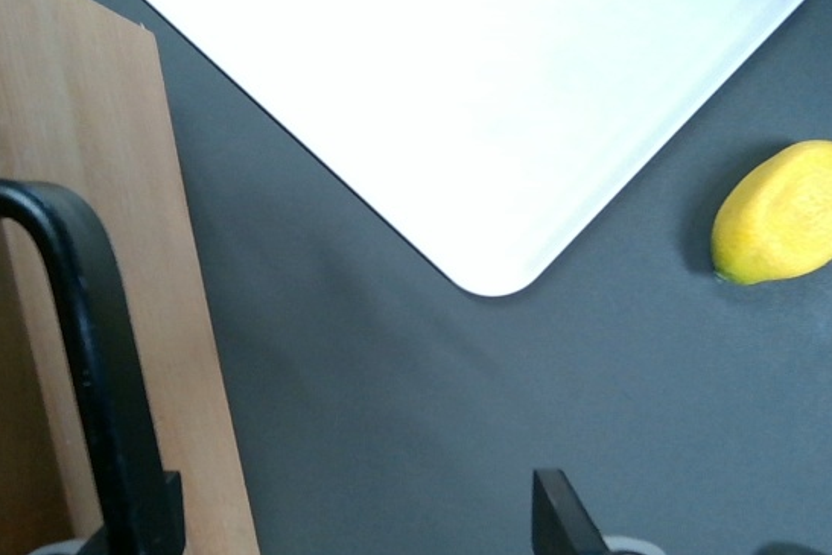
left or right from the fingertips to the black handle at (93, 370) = Left.
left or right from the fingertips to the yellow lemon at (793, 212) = Right.
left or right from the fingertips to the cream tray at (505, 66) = Right.
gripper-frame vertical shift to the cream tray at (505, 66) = Up by 15.3 centimetres.
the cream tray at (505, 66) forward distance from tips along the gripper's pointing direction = 21.0 centimetres.
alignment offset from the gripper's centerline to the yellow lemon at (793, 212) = Right by 21.1 centimetres and up by 6.9 centimetres.
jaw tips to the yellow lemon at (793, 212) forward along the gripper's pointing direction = 14.7 centimetres.
